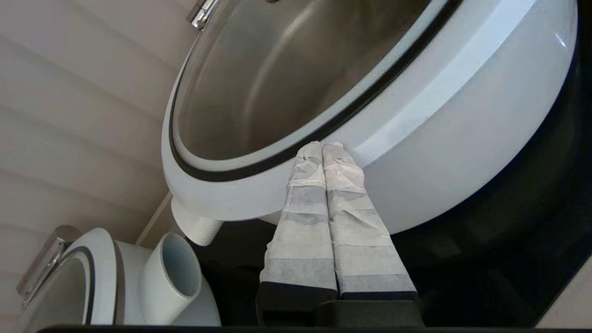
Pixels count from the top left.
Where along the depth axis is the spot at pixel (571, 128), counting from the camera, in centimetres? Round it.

About 19 centimetres.

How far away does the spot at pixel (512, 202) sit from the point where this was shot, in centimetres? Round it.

About 19 centimetres.

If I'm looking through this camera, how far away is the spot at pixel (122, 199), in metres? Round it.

About 0.45 metres.

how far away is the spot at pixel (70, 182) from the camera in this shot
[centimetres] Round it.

About 40 centimetres.

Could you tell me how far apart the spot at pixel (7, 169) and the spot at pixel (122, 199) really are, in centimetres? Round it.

About 13 centimetres.

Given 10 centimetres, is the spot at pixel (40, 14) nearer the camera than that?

No.

